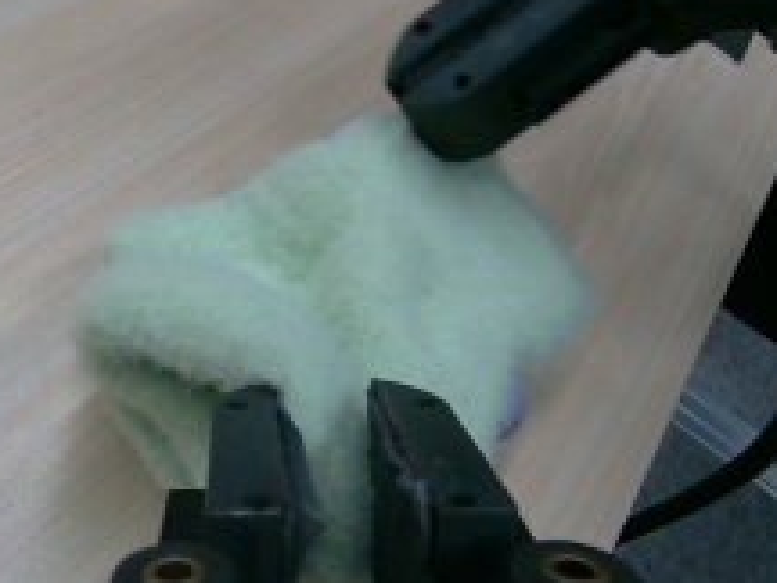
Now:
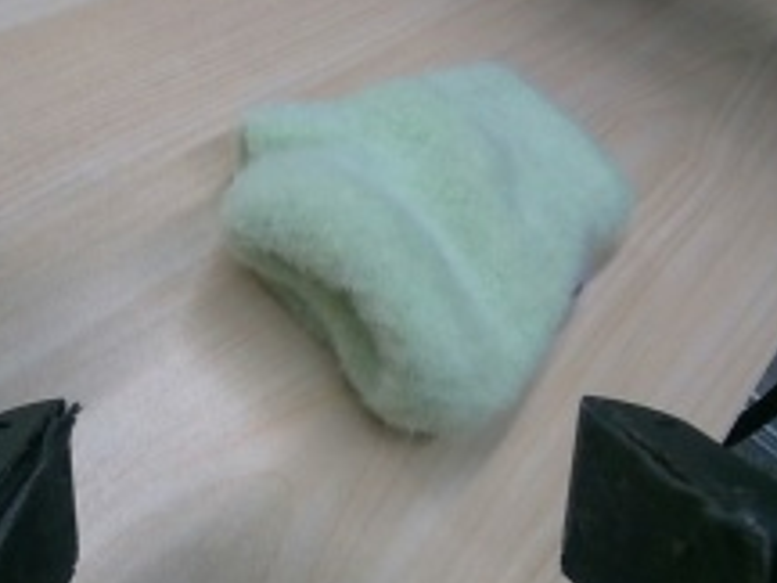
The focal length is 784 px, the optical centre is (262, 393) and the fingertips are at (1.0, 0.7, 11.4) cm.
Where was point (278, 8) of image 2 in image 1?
[95, 81]
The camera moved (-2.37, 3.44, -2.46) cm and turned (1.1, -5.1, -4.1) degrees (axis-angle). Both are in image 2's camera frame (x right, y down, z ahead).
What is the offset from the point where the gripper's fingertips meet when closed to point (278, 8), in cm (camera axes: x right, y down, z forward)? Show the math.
Match in image 1: (95, 81)
Lens distortion: small
With the camera's turn undone = (95, 81) rotated by (-1.1, 5.1, 4.1) degrees = (189, 94)
Shift in x = 189 - 278 = -89 px
Pixels from centre = 189 - 262 = -73 px
Depth = (focal length × move right - pixels from centre × move ahead) / shift = (784 × (-2.37) - (-73) × (-2.46)) / (-89) = (-1858.08 - 179.58) / (-89) = -2037.66 / (-89) = 22.9 cm
Right of the camera = (x - centre x) × depth / focal length = (278 - 262) × 22.9 / 784 = 0.5 cm
Down from the camera = (y - centre y) × depth / focal length = (8 - 393) × 22.9 / 784 = -11.2 cm
Offset = (right, down, depth) - fingertips = (0.5, -11.2, 22.9) - (1.0, 0.7, 11.4) = (-0.5, -11.9, 11.5) cm
Between the fingers? no
